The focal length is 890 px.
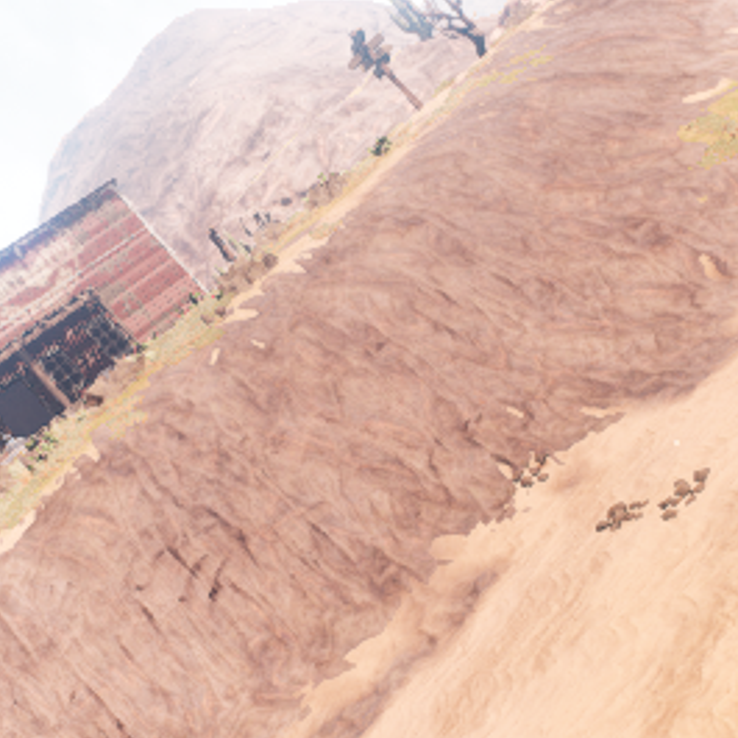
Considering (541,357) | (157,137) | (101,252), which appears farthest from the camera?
(157,137)

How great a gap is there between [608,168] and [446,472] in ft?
22.0

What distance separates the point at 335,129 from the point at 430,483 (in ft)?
125

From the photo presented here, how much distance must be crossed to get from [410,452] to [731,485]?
19.3 feet

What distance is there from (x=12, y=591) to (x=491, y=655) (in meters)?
7.53

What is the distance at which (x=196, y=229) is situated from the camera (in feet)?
197

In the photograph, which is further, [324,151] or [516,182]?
[324,151]

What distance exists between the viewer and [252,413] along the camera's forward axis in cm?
1384

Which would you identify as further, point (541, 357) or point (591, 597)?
point (541, 357)

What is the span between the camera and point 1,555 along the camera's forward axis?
1333cm

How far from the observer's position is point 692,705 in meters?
5.25

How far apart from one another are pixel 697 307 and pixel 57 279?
2396 cm

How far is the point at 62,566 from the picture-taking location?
41.2 ft

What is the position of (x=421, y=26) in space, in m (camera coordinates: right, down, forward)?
(2.77, -19.31, 51.28)

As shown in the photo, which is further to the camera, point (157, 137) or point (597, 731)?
point (157, 137)

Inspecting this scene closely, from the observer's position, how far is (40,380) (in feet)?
91.1

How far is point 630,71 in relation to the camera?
17.9m

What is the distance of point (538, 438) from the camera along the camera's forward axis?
1230 cm

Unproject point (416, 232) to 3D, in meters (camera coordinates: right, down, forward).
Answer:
(0.77, -2.38, 15.84)

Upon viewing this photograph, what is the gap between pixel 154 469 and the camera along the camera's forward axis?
529 inches

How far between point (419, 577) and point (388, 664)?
1.46 meters

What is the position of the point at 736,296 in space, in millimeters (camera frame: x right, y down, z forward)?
(4907, -958, 12472)

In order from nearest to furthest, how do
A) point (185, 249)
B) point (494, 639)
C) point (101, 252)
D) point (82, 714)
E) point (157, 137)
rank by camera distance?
1. point (494, 639)
2. point (82, 714)
3. point (101, 252)
4. point (185, 249)
5. point (157, 137)
